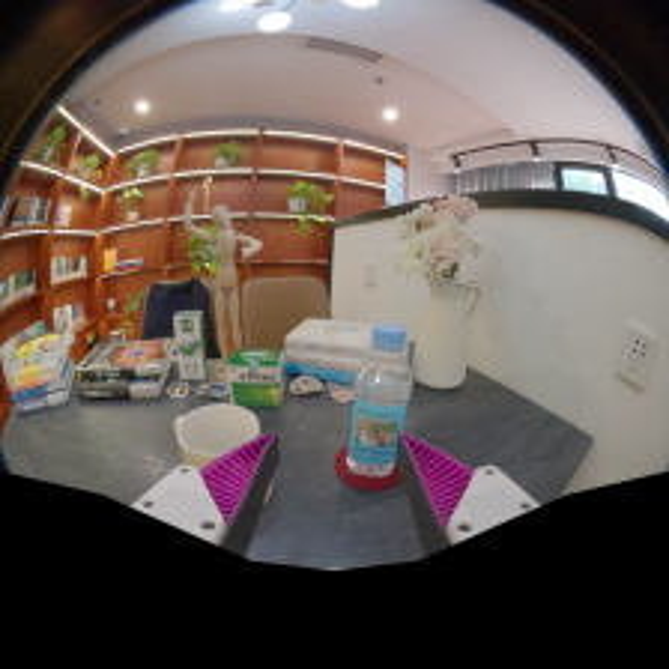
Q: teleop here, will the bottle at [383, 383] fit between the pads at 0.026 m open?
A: no
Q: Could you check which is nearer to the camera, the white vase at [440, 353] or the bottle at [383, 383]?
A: the bottle
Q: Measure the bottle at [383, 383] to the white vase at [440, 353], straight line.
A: 0.278 m
